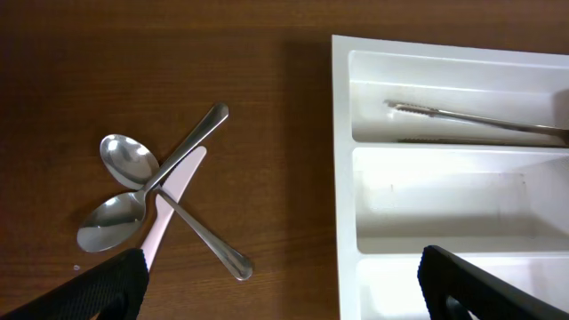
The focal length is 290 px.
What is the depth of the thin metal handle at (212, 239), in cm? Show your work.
Physical size ~ 12.0 cm
Endpoints: (163, 190), (249, 276)
Size in the image = sqrt((249 - 163)**2 + (276 - 190)**2) = 122 px
Depth = focal length * physical size / size in the image = 290 * 12.0 / 122 = 28.5 cm
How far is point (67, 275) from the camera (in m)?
0.265
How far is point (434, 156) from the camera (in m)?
0.294
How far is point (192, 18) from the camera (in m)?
0.339
